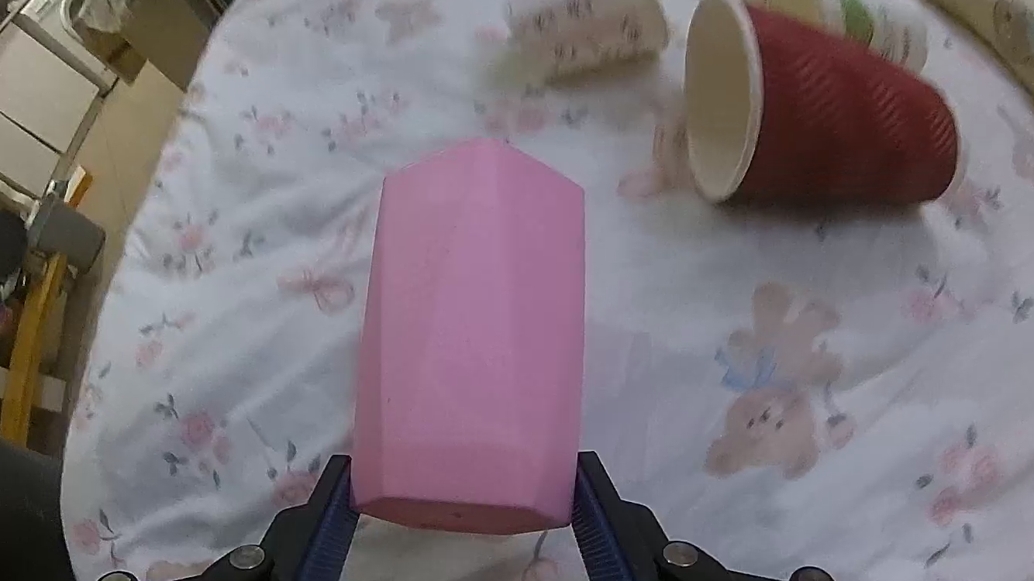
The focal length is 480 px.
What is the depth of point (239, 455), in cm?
19.6
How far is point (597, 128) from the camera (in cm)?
20.4
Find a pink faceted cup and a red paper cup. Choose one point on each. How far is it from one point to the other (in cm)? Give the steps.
Pink faceted cup: at (475, 332), depth ≈ 10.2 cm
Red paper cup: at (824, 115), depth ≈ 11.2 cm
Difference in the image plane ≈ 13.9 cm
Depth difference = 11.2 - 10.2 = 1.0 cm
Distance = √(difference in the image plane² + depth difference²) = √(13.9² + 1.0²) = 13.9 cm
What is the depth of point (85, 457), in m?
0.20
